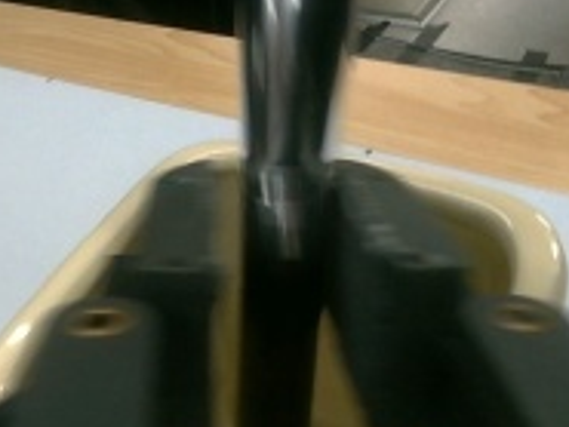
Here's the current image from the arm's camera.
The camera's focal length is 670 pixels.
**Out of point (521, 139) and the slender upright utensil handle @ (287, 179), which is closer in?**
Going with the slender upright utensil handle @ (287, 179).

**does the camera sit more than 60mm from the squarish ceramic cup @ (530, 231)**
Yes

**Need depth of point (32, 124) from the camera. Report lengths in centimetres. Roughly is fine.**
Looks like 35cm.

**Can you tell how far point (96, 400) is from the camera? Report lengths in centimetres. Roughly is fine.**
6cm.

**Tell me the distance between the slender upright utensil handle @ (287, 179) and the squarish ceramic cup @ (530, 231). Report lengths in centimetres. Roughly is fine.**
About 4cm, straight-line.

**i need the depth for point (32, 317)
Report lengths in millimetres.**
Close to 109mm.

